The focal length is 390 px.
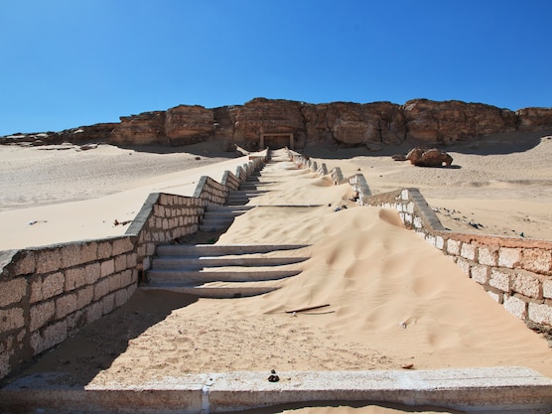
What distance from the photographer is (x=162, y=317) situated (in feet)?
15.2

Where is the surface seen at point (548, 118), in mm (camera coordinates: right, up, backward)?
(25159, 8158, -34981)

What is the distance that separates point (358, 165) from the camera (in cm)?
2630

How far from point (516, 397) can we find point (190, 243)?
558 cm

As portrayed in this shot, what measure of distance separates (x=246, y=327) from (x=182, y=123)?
33904 mm

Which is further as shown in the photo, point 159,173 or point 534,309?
point 159,173

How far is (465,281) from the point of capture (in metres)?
4.51

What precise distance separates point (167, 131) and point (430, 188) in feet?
86.6

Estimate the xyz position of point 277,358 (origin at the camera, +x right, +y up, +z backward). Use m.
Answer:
(0.01, -1.32, -3.37)

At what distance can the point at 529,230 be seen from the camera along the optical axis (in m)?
7.94

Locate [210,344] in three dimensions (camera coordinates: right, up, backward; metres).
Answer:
(-0.62, -1.31, -3.70)

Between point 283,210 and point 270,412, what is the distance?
6.19 metres

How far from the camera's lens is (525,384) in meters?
2.67

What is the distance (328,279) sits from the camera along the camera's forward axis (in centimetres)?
529

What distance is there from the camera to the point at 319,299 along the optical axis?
4.89m

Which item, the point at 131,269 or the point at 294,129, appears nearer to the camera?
the point at 131,269

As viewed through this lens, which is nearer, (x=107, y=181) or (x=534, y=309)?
(x=534, y=309)

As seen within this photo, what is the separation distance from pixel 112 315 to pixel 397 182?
16454mm

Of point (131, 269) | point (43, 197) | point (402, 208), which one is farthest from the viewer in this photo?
point (43, 197)

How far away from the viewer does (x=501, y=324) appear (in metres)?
3.74

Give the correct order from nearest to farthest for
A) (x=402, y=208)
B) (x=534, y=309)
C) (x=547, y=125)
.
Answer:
(x=534, y=309), (x=402, y=208), (x=547, y=125)

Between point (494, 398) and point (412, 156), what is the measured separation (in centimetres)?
2323

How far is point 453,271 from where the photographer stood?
4.74 metres
